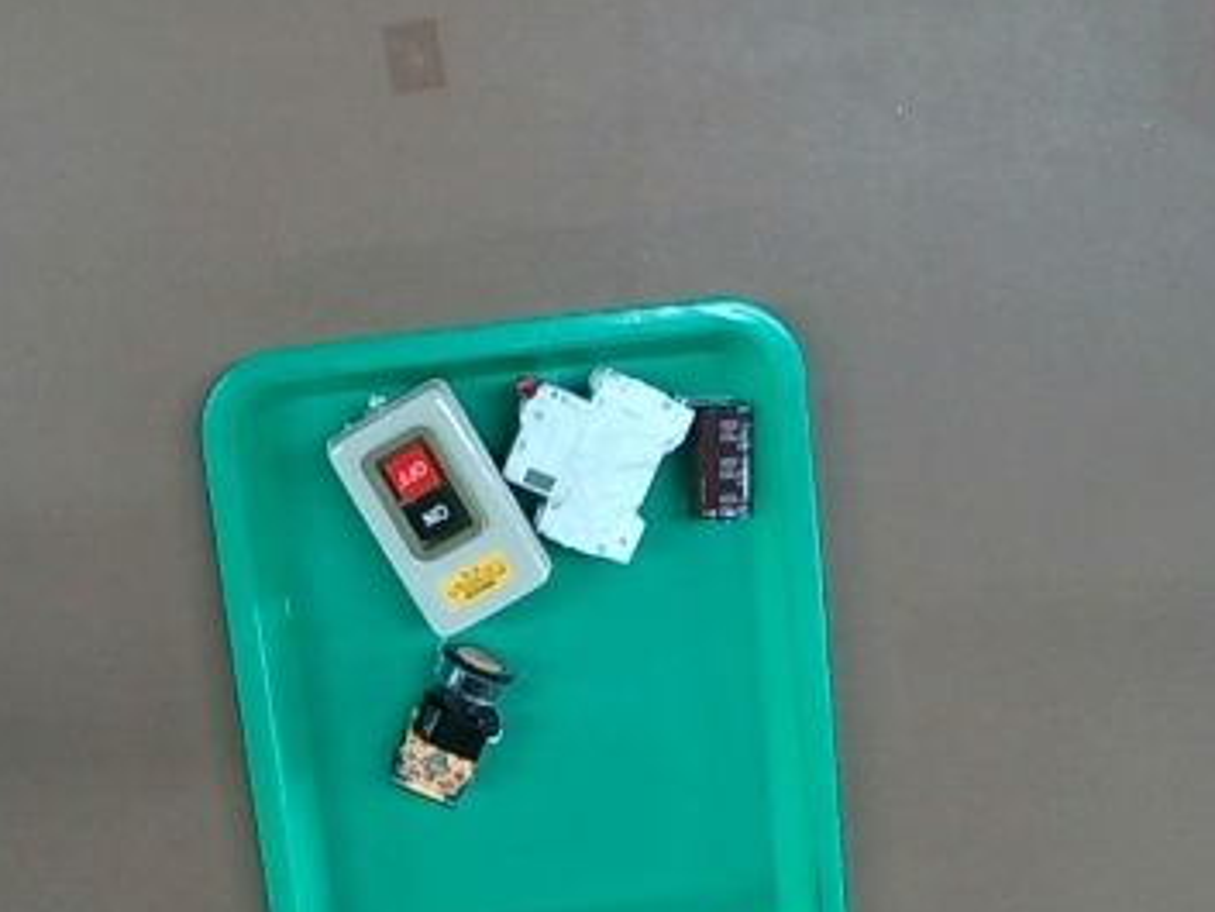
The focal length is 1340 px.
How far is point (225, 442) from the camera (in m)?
0.581
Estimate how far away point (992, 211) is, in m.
0.591
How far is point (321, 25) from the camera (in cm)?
57.8
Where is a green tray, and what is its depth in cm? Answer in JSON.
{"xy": [648, 817], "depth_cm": 63.2}
